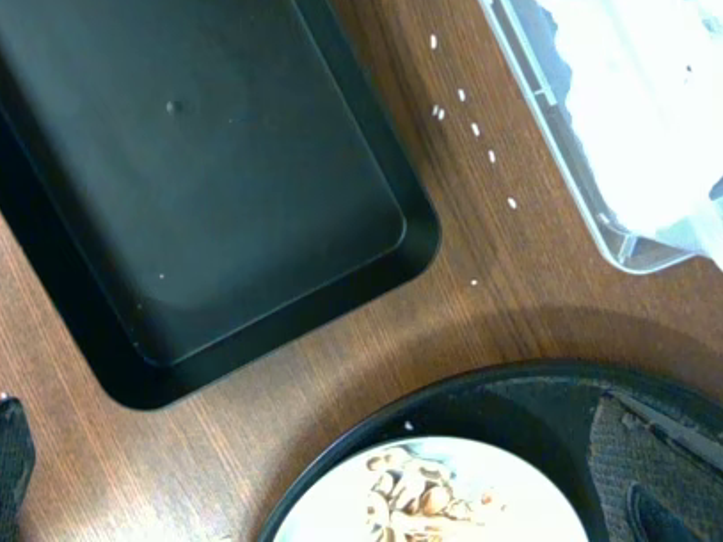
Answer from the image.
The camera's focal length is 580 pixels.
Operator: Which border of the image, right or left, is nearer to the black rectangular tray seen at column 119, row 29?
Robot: left
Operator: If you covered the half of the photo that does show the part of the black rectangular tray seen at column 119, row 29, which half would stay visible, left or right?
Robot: right
